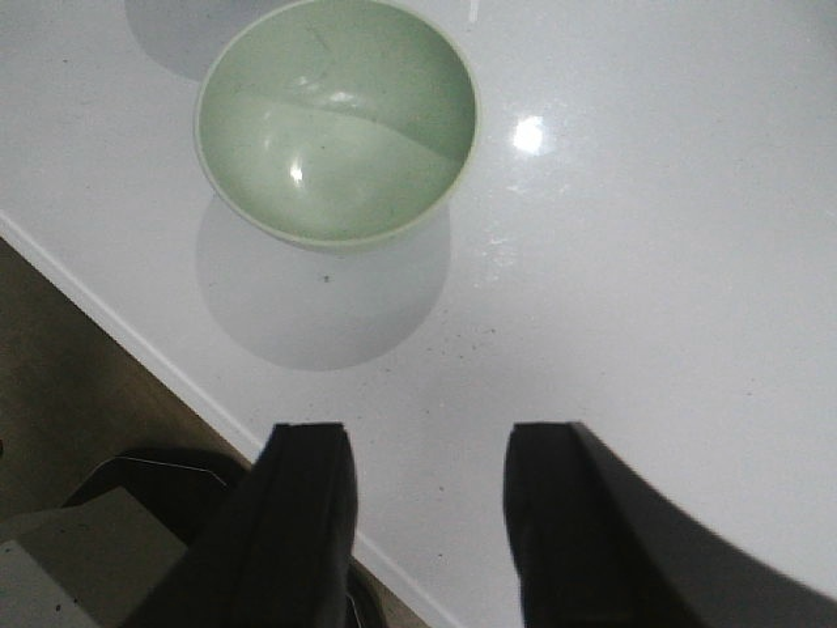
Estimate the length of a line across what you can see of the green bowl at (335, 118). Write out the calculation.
Physical span ≈ 13.0 cm
Opposite edges: (195, 124), (475, 124)
Span in pixels = 475 − 195 = 280 px
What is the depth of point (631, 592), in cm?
7.7
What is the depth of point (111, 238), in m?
0.35
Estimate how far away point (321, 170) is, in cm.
36.0
